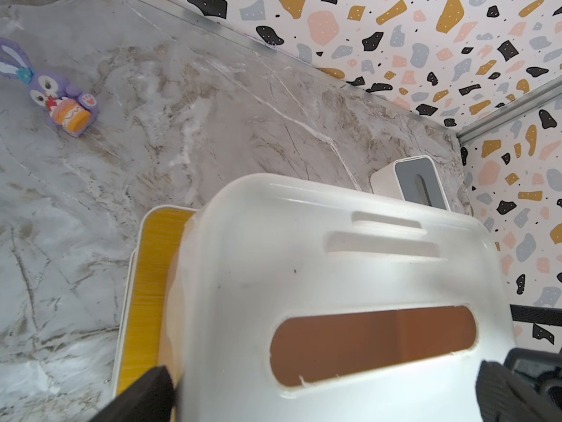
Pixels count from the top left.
nearer item, the grey box at pixel 418,181 vs the purple bunny toy at pixel 48,87 - the purple bunny toy
further back: the point at 508,178 or the point at 43,203 - the point at 508,178
farther from viewpoint the point at 214,45 vs the point at 105,213 - the point at 214,45
estimated depth of the point at 476,84 - 58.4 centimeters
the point at 511,196 or the point at 18,268 in front - the point at 18,268
direct distance the grey box at pixel 418,181–the purple bunny toy at pixel 48,87 - 50.1 centimeters
